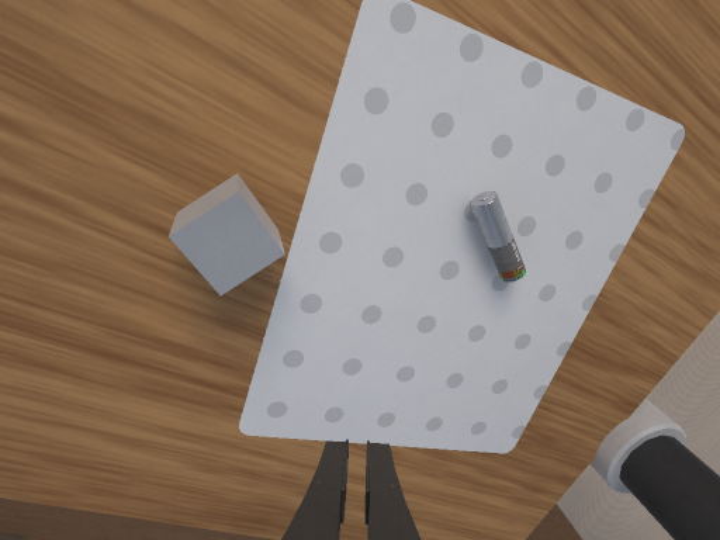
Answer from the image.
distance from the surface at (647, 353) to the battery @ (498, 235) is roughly 23 centimeters
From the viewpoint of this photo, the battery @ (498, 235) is 30 centimeters away.
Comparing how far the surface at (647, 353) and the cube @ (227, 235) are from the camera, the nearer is the cube @ (227, 235).
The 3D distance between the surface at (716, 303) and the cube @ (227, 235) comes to 43 centimeters.
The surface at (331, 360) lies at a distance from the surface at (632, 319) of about 26 centimeters.
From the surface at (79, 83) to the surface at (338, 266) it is 17 centimeters.
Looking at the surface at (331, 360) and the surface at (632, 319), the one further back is the surface at (632, 319).
